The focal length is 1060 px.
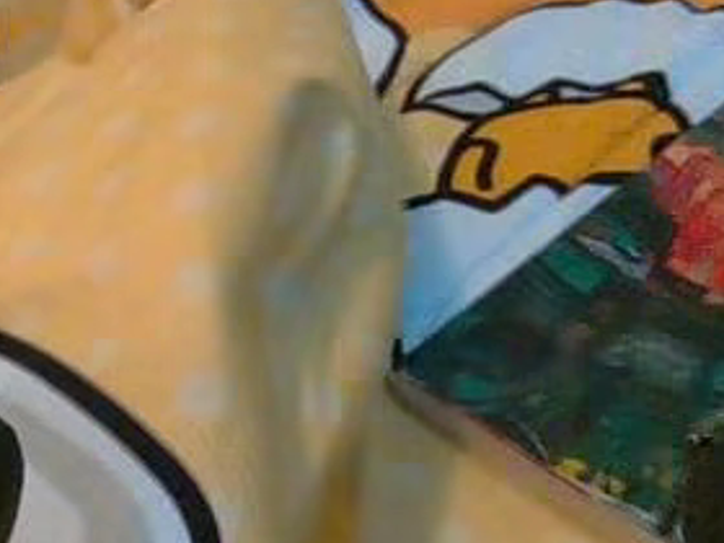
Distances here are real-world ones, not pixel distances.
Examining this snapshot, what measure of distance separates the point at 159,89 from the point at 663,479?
165 millimetres

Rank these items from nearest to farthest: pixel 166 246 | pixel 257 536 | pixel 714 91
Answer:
1. pixel 257 536
2. pixel 166 246
3. pixel 714 91

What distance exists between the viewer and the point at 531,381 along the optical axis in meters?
0.309

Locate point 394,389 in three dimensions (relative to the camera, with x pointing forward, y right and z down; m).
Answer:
(0.318, 0.010, 0.036)

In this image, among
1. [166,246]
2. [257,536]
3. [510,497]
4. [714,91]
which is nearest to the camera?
[257,536]

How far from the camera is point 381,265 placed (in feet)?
0.968

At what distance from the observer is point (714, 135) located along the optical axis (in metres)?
0.392

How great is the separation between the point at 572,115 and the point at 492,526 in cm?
18.8

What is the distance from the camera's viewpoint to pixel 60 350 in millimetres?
231

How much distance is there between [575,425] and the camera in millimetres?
294

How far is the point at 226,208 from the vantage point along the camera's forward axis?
242mm

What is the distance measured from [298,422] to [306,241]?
52mm

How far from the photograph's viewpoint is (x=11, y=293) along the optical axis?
253mm

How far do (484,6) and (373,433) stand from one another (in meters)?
0.260

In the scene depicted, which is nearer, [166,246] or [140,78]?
[166,246]

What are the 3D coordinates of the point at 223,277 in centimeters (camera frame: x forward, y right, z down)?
(22.9, -3.0, 0.2)

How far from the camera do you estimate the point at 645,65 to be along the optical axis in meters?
0.434

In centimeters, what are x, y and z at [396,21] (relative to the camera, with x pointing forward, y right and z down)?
(49.5, 1.5, -11.1)

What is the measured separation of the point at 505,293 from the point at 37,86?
20.0 cm

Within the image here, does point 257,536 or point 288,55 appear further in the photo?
point 288,55

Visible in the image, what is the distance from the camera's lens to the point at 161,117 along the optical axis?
0.886 feet

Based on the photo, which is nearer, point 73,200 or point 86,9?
point 73,200

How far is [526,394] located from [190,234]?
117 millimetres
